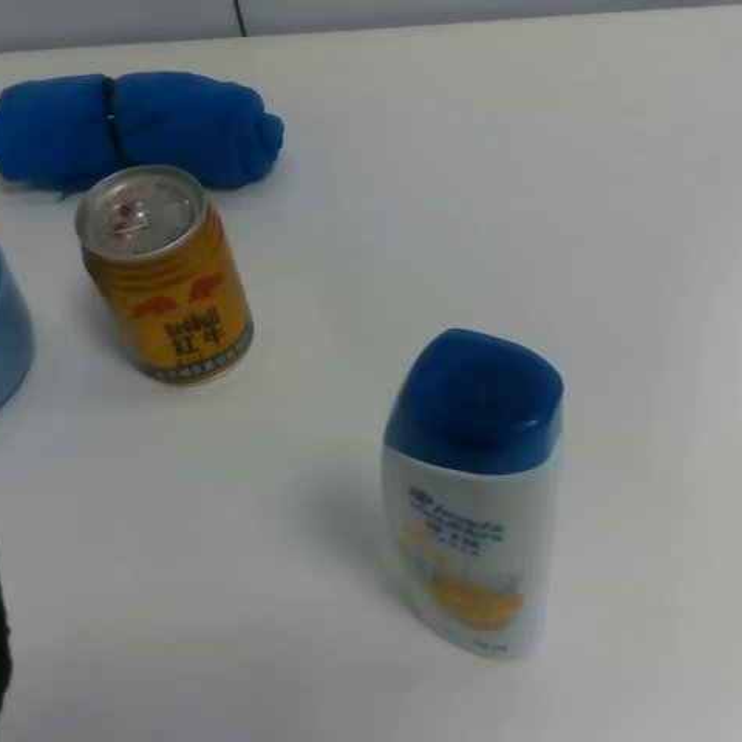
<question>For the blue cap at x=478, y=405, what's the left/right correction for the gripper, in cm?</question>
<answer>right: 2.9 cm</answer>
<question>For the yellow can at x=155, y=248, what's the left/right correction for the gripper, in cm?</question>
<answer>left: 9.2 cm</answer>
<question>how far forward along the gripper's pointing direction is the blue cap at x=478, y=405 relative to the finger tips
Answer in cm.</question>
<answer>13.5 cm</answer>
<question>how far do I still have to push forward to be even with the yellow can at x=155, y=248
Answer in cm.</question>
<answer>31.2 cm</answer>
